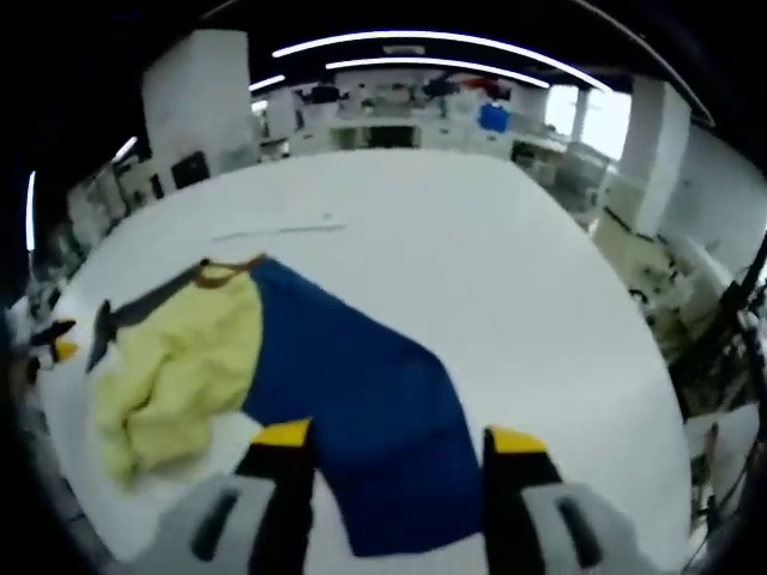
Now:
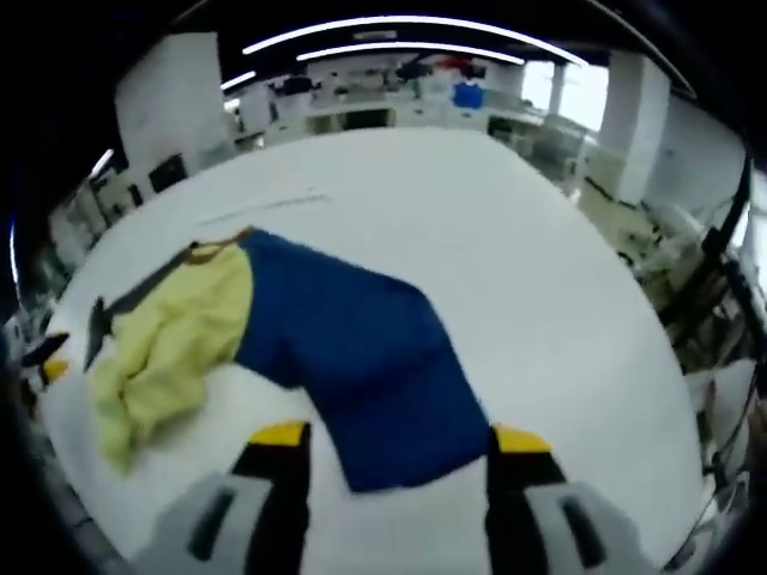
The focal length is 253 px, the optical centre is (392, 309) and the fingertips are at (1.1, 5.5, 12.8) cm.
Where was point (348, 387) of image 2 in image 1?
[358, 461]
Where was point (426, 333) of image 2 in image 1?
[439, 408]
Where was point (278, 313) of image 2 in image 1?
[288, 367]
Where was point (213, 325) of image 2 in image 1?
[219, 372]
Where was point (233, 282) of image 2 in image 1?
[241, 319]
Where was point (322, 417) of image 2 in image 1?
[329, 484]
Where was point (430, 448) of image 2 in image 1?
[436, 522]
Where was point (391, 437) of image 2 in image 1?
[398, 512]
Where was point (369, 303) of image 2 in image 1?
[383, 370]
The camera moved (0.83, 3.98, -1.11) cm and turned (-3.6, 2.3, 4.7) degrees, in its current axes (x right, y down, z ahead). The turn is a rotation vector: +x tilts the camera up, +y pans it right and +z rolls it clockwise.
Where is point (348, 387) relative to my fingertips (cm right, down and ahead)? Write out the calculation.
In image 1: (358, 461)
Lens distortion: too large to triangulate
Depth by eye ≈ 15.4 cm
Right of the camera ≈ -2.9 cm
Down from the camera ≈ 5.0 cm
From the fingertips = (right, down, depth) − fingertips = (-2.9, 5.0, 15.4) − (1.1, 5.5, 12.8) = (-4.0, -0.5, 2.6) cm
Would the fingertips close on that exact spot? no
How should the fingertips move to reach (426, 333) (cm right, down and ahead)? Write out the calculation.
In image 1: (439, 408)
Lens distortion: too large to triangulate
Depth by eye ≈ 18.2 cm
Right of the camera = (x − centre x) × depth / focal length = (426 − 392) × 18.2 / 253 = 2.4 cm
Down from the camera = (y − centre y) × depth / focal length = (333 − 309) × 18.2 / 253 = 1.7 cm
From the fingertips = (right, down, depth) − fingertips = (2.4, 1.7, 18.2) − (1.1, 5.5, 12.8) = (1.3, -3.8, 5.4) cm
Would the fingertips close on that exact spot? no
